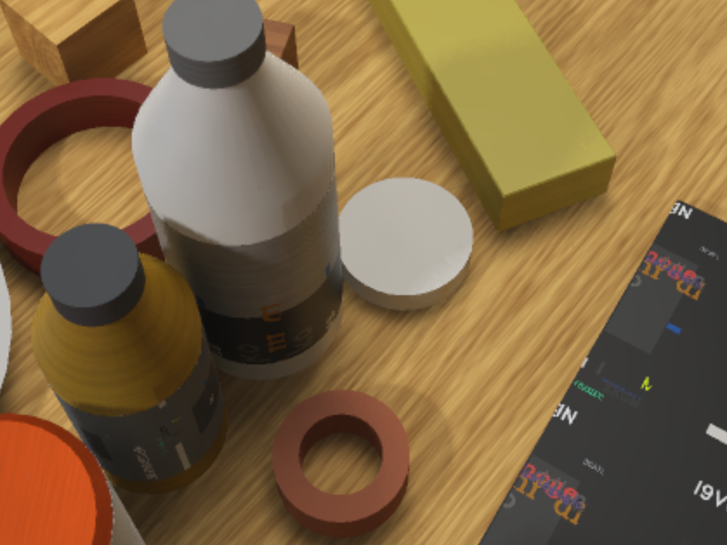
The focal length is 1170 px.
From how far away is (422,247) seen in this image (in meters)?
0.50

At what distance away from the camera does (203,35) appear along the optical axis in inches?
13.49

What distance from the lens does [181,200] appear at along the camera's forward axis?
37.7 cm

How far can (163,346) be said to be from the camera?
15.14 inches

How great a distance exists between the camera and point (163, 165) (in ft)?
1.23

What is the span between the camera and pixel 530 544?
17.35 inches
